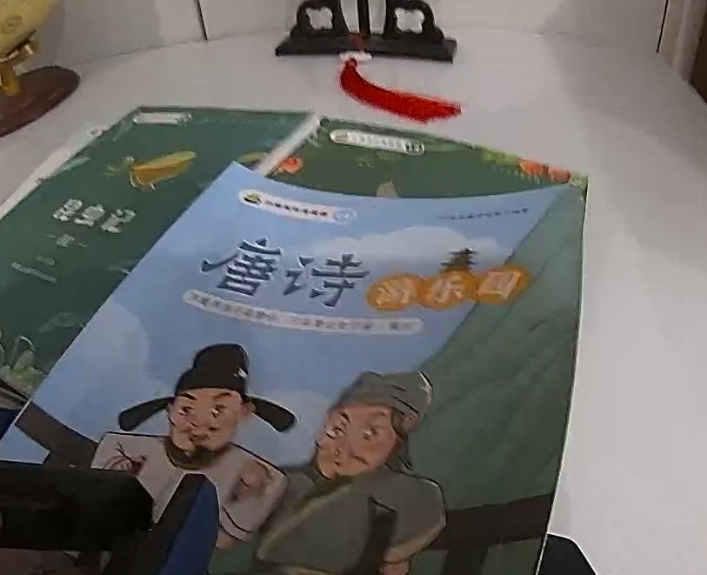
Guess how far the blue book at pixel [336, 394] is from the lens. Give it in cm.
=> Somewhere near 15.8cm.
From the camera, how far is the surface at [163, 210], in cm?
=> 26.4cm, roughly.
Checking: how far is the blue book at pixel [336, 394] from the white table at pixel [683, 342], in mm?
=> That's roughly 166mm.
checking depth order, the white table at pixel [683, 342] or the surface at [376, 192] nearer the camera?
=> The nearer one is the white table at pixel [683, 342].
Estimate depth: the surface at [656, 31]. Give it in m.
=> Approximately 0.450m.
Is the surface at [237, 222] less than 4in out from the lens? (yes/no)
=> no
